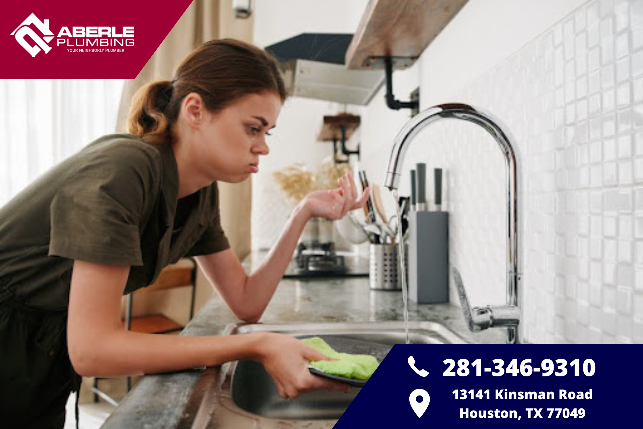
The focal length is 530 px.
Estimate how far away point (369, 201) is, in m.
1.49
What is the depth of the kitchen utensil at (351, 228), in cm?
187.0
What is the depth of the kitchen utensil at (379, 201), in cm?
162.5
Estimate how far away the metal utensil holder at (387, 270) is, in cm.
144.8
